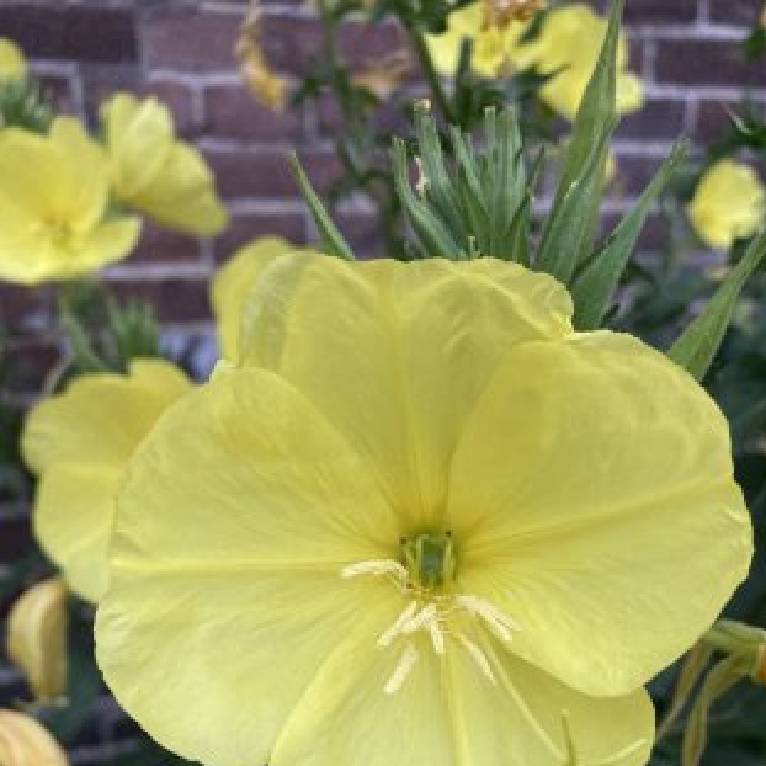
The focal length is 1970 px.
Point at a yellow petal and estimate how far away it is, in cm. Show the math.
Position in the image: (235, 565)
Edge pixels: (190, 757), (279, 383)
Size in the image = √((279 − 190)² + (757 − 383)²) = 384 px
Real size ≈ 4.9 cm
Distance = focal length × real size / size in the image = 1970 × 4.9 / 384 = 25.1 cm
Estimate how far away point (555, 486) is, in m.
0.25
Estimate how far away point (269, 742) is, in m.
0.25
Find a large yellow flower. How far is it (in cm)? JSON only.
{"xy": [422, 565], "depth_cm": 26.6}
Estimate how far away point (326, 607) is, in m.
0.26
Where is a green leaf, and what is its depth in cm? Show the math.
Position in the image: (616, 252)
Edge pixels: (575, 323), (683, 141)
Size in the image = √((683 − 575)² + (323 − 141)²) = 212 px
Real size ≈ 2.7 cm
Distance = focal length × real size / size in the image = 1970 × 2.7 / 212 = 25.1 cm
